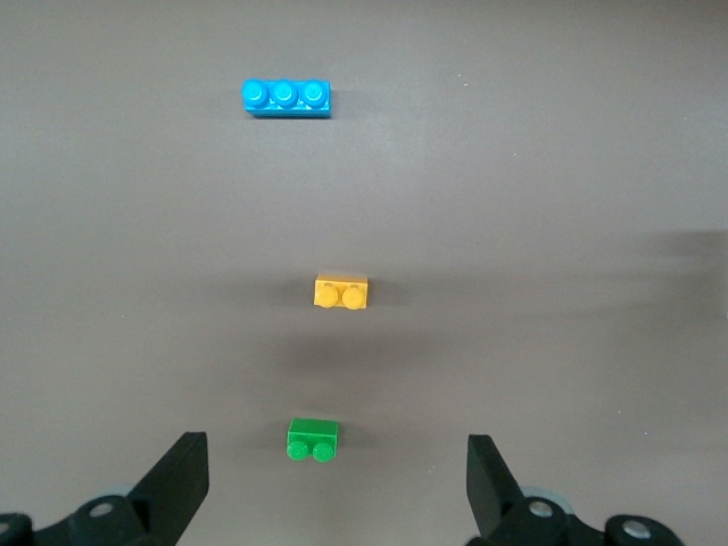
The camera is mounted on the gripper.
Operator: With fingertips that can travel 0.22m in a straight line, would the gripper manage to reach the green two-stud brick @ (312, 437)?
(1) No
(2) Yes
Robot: 1
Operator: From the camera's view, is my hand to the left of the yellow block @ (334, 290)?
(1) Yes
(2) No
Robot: 2
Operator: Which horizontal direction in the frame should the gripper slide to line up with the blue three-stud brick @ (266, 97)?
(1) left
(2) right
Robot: 1
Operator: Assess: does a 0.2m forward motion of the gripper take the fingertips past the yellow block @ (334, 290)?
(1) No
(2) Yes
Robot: 1
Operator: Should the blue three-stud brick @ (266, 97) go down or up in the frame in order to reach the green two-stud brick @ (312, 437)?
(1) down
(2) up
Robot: 1
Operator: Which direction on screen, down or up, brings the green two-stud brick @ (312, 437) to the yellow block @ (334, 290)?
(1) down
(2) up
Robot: 2
